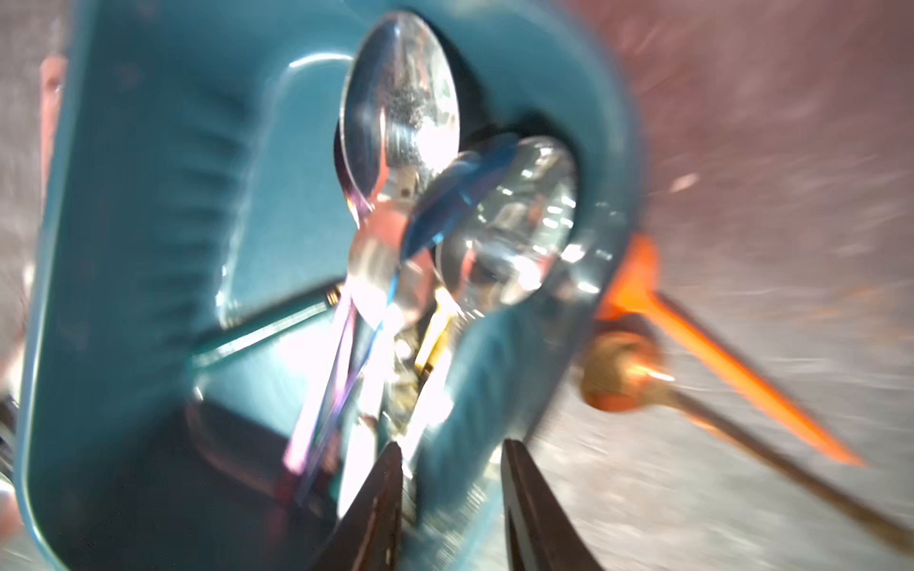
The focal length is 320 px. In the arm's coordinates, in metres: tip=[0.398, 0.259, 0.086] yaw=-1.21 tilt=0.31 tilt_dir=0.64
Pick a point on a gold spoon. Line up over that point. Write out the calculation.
Gold spoon: at (626, 381)
Spot straight below the gripper: (463, 381)
Error right in the image: about 0.071 m
Error up in the image: about 0.002 m
Image right, in the arm's axes = (cos(yaw), sin(yaw)) = (cos(-1.21), sin(-1.21)) = (0.353, -0.936)
Image up, in the arm's axes = (-sin(yaw), cos(yaw)) = (0.936, 0.353)
Move = error right * image right + error up * image up = 0.071 * (0.353, -0.936) + 0.002 * (0.936, 0.353) = (0.027, -0.066) m
Goal = tip + move = (0.398, 0.259) + (0.027, -0.066) = (0.425, 0.193) m
Length of the move = sqrt(0.027^2 + (-0.066)^2) = 0.071 m
Lined up before the move (within 0.02 m)? 0.071 >= 0.02, so no
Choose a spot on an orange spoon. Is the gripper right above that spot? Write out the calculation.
Orange spoon: at (633, 296)
Spot straight below the gripper: (463, 381)
Error right in the image: about 0.077 m
Error up in the image: about 0.035 m
Image right, in the arm's axes = (cos(yaw), sin(yaw)) = (cos(-1.21), sin(-1.21)) = (0.353, -0.936)
Image up, in the arm's axes = (-sin(yaw), cos(yaw)) = (0.936, 0.353)
Move = error right * image right + error up * image up = 0.077 * (0.353, -0.936) + 0.035 * (0.936, 0.353) = (0.060, -0.060) m
Goal = tip + move = (0.398, 0.259) + (0.060, -0.060) = (0.458, 0.199) m
Length of the move = sqrt(0.060^2 + (-0.060)^2) = 0.085 m
Lined up (within 0.02 m)? 0.085 >= 0.02, so no
